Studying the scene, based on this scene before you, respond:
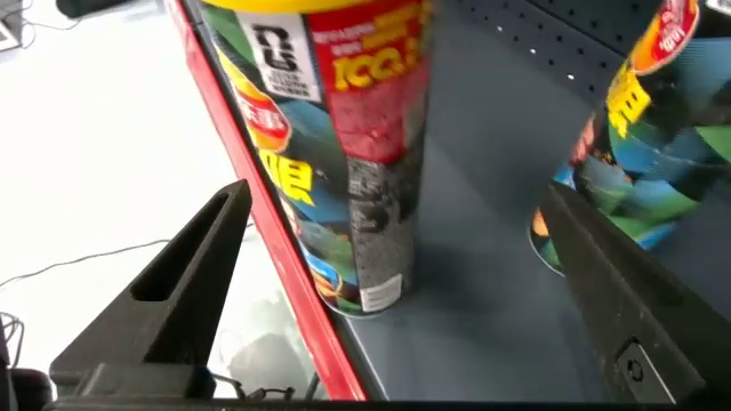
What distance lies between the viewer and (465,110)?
0.318m

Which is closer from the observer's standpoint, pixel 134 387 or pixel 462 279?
pixel 134 387

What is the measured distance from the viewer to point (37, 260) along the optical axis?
128.5 centimetres

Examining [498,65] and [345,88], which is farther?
[498,65]

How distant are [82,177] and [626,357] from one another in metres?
1.783

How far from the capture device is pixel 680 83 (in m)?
0.134

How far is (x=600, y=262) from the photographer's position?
0.088 metres

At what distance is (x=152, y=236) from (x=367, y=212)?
1.303 metres

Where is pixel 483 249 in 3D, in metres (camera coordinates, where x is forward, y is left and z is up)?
(0.238, -0.076, -0.024)

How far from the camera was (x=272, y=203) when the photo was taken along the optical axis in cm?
28.1

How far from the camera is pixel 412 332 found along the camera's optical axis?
0.694 feet

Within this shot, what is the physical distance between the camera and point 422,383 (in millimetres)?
196

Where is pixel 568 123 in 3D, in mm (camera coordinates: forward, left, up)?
(292, -160, 68)

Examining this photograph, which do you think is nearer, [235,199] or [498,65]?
[235,199]

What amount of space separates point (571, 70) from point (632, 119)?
0.581 feet

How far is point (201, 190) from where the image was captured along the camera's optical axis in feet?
4.319

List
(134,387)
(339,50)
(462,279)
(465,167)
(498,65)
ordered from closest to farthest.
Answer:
(134,387), (339,50), (462,279), (465,167), (498,65)

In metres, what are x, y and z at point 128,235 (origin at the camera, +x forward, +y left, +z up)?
(1.267, 0.782, -0.083)

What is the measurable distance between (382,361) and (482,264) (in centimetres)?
8.4

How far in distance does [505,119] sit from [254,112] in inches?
9.63

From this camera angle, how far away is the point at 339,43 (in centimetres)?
8.5

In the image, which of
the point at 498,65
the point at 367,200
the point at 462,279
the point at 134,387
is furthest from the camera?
the point at 498,65

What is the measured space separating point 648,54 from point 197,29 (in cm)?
47.9
